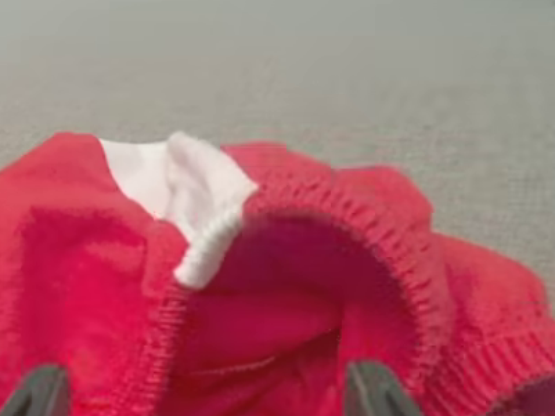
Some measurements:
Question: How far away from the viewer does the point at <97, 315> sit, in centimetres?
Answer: Depth: 15.3 centimetres.

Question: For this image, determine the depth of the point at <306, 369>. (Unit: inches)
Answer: The depth is 6.5 inches.

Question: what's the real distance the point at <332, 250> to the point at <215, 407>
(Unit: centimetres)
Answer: approx 5.5 centimetres

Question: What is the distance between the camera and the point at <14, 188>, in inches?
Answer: Roughly 6.8 inches.

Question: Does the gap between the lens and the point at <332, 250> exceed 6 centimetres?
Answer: yes

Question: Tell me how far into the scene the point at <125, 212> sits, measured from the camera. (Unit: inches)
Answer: The point at <125, 212> sits about 6.5 inches away.

